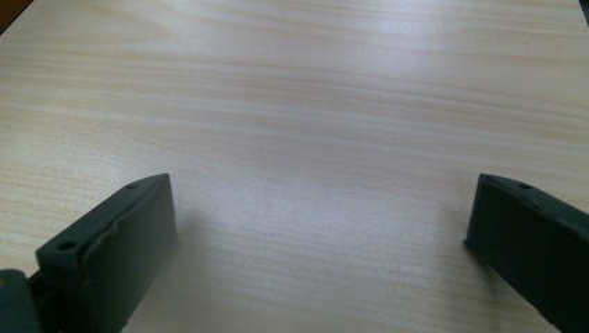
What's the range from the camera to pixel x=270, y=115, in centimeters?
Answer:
I'd estimate 12.2 centimeters.
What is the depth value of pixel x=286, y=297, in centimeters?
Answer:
Maybe 9.3 centimeters.
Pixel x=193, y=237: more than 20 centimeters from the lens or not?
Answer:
No
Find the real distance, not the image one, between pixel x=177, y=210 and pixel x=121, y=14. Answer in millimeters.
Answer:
Straight line: 109 millimeters.
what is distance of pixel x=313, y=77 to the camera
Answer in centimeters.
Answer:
I'd say 13.1 centimeters.
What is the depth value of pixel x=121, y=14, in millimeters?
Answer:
Roughly 148 millimeters from the viewpoint.
